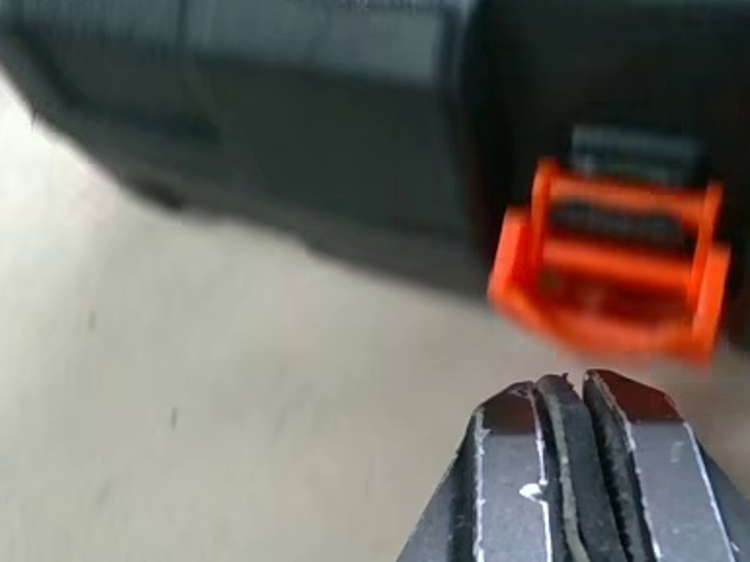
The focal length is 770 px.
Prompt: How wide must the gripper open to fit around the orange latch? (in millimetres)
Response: 27mm

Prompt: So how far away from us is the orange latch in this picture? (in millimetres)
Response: 93mm

